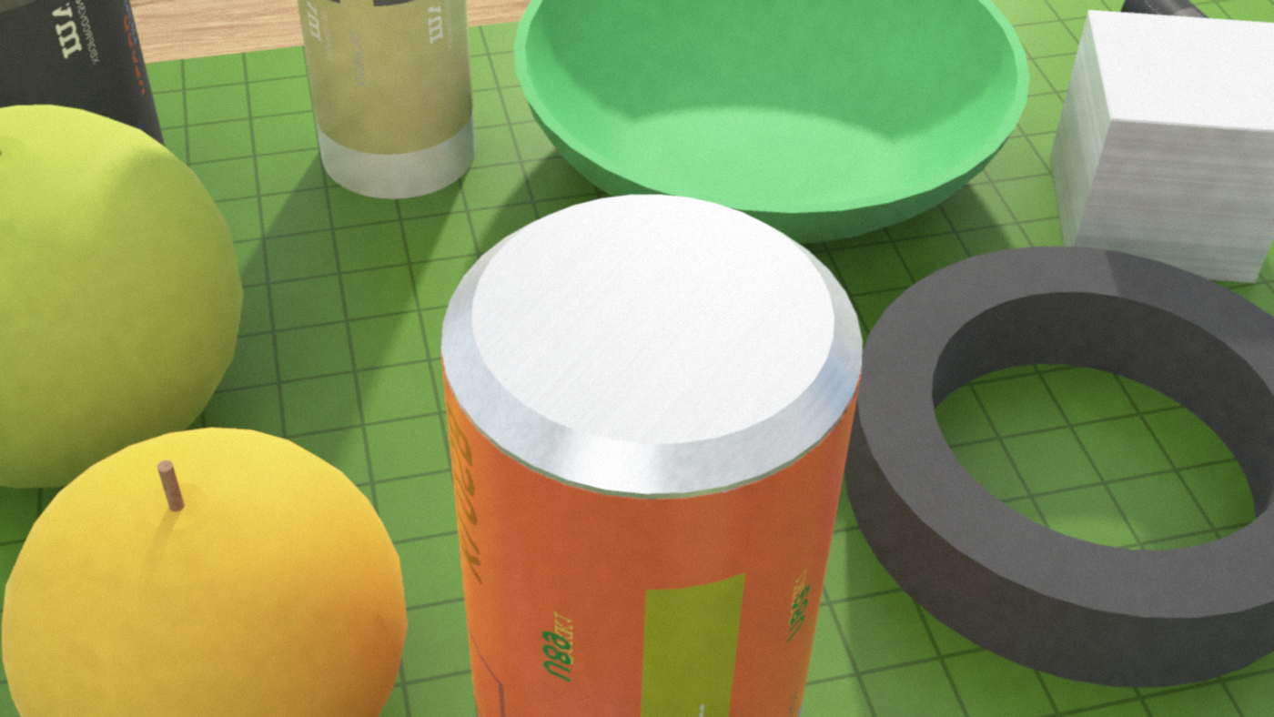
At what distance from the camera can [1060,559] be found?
11.94 inches

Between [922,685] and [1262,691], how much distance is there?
0.226ft

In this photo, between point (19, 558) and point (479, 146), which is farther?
point (479, 146)

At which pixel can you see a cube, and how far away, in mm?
[1170, 142], 370 mm

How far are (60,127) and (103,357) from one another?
50mm

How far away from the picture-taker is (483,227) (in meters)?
0.408

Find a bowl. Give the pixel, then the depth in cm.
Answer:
[776, 102], 44.4 cm

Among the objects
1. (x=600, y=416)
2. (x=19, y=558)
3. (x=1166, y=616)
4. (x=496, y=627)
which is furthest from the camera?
(x=1166, y=616)

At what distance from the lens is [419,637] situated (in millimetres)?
316

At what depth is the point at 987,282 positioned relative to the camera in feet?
1.183

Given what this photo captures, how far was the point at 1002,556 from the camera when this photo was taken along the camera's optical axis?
0.303 m

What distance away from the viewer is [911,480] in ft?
1.040

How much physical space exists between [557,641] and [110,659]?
87 millimetres

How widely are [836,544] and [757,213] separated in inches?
3.20

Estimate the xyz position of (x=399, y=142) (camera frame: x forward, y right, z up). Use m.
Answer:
(0.402, -0.062, 0.057)

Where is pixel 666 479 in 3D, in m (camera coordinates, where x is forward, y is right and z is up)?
(0.175, 0.003, -0.014)

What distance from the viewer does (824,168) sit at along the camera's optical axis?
42.2 cm

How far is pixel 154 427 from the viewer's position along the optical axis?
1.041ft
